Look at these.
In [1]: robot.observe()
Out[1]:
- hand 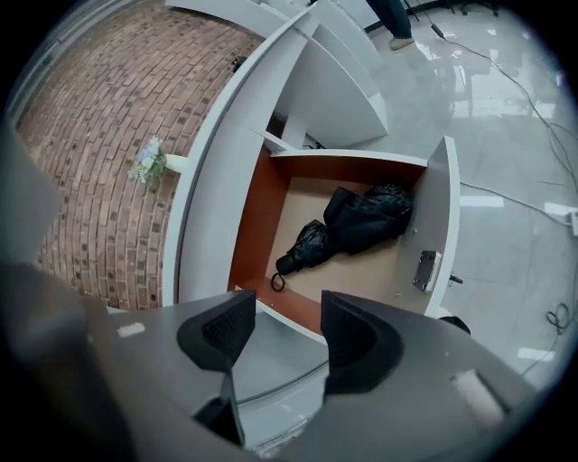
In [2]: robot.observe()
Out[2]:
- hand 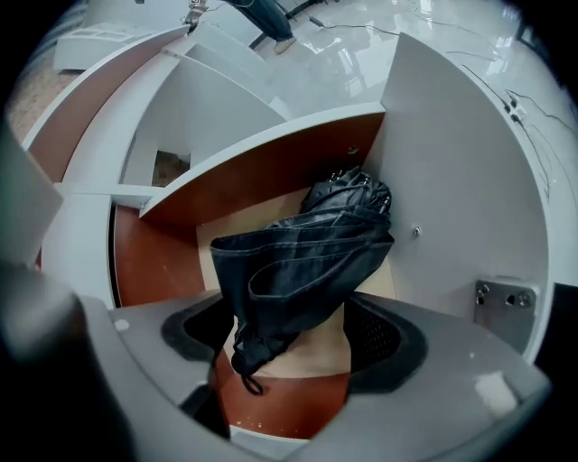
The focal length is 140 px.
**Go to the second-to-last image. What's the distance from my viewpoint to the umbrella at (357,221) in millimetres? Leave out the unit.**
180

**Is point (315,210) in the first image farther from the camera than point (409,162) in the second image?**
yes

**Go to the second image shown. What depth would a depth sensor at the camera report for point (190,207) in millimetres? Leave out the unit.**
148

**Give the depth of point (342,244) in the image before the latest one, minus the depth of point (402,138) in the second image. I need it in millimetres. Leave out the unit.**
139

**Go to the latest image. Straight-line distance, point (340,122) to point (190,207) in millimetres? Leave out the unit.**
182

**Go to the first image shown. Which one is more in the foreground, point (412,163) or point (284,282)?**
point (412,163)

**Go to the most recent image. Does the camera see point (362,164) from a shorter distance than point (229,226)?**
yes

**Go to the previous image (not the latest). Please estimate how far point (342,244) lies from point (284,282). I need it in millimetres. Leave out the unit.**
175

